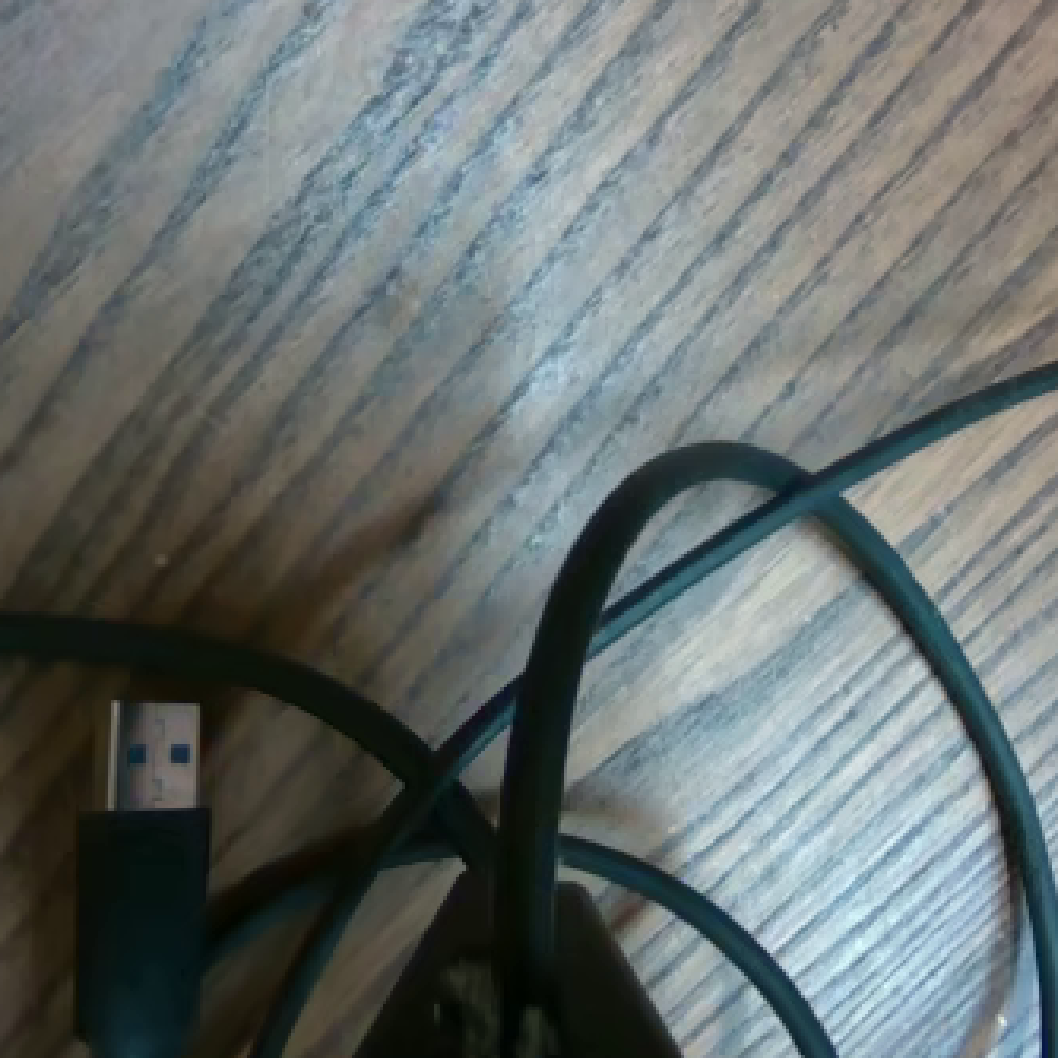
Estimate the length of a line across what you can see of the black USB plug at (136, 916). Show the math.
Physical size ≈ 1.4 cm
Opposite edges: (77, 914), (200, 919)
Size in the image = √((200 − 77)² + (919 − 914)²) = 123 px
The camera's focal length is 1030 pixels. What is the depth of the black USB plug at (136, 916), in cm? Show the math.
Depth = focal length × physical size / size in the image = 1030 × 1.4 / 123 = 11.7 cm
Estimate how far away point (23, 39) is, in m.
0.116
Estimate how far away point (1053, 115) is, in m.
0.137
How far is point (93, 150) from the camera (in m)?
0.119
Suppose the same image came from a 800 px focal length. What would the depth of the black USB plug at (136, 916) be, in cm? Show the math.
Depth = focal length × physical size / size in the image = 800 × 1.4 / 123 = 9.1 cm
